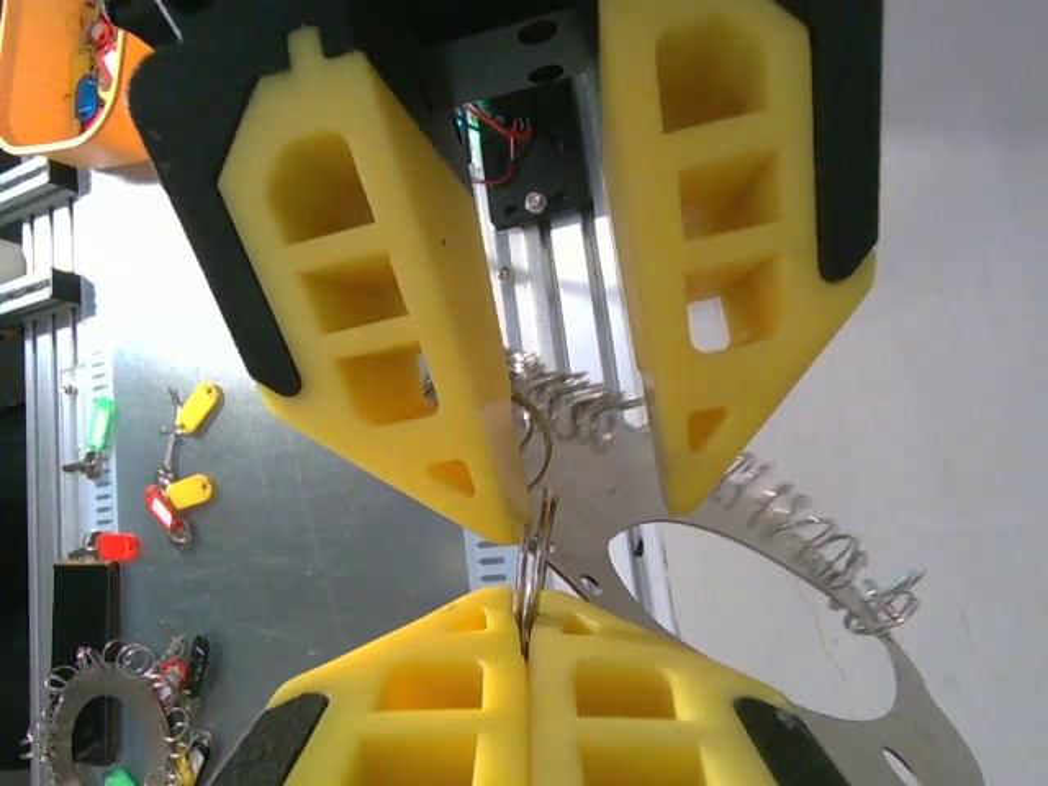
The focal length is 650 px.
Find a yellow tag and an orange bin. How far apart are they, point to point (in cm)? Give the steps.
Yellow tag: pixel (205, 397), depth ≈ 51.9 cm
Orange bin: pixel (41, 31), depth ≈ 58.3 cm
Offset in the image plane ≈ 37.9 cm
Depth offset = 58.3 − 51.9 = 6.4 cm
Total distance = √(offset in the image plane² + depth offset²) = √(37.9² + 6.4²) = 38.4 cm
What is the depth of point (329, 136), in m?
0.068
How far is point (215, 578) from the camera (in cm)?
50.4
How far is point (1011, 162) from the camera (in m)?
0.328
